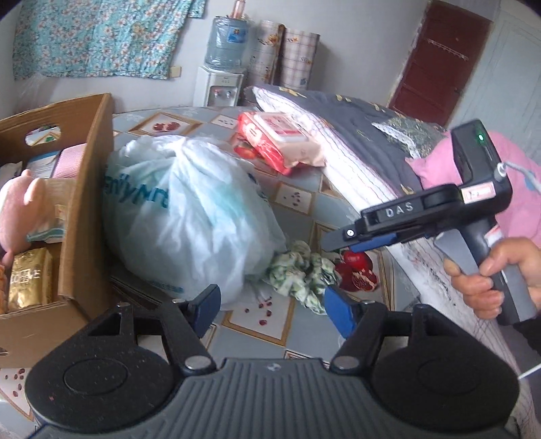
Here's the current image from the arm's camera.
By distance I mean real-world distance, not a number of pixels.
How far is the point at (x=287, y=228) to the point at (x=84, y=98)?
about 0.406m
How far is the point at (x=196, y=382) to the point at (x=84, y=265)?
about 0.138m
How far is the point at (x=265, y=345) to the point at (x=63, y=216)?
about 0.262m
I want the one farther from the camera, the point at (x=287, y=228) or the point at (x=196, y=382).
the point at (x=287, y=228)
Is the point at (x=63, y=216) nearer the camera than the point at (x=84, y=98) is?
yes
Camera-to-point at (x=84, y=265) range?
about 0.135m
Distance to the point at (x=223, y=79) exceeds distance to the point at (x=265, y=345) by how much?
about 1.239m
